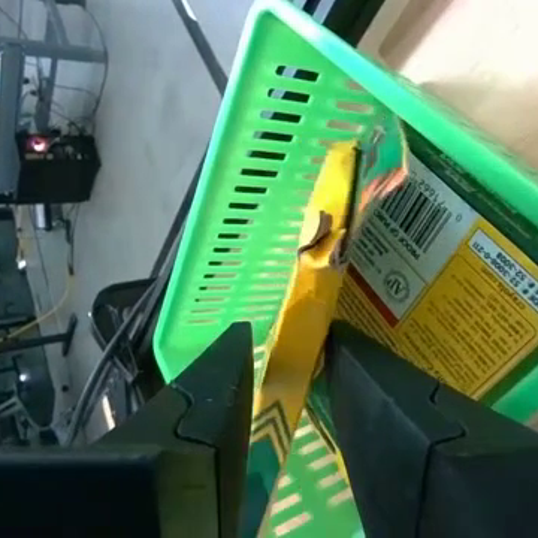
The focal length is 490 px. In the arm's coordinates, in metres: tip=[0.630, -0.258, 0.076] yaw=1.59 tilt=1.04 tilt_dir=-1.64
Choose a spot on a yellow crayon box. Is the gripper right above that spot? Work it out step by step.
Yellow crayon box: pixel (302, 323)
Where the gripper would land: (298, 348)
Gap right in the picture: about 0.001 m
Gap up in the picture: about 0.007 m
Picture right, in the arm's axes = (cos(yaw), sin(yaw)) = (cos(1.59), sin(1.59)) = (-0.019, 1.000)
Picture up, in the arm's axes = (-sin(yaw), cos(yaw)) = (-1.000, -0.019)
Move = gap right * picture right + gap up * picture up = 0.001 * (-0.019, 1.000) + 0.007 * (-1.000, -0.019) = (-0.007, 0.001) m
New position = tip + move = (0.630, -0.258) + (-0.007, 0.001) = (0.623, -0.257) m
Distance to move = sqrt((-0.007)^2 + 0.001^2) = 0.007 m
Lined up (within 0.02 m)? 0.007 < 0.02, so yes
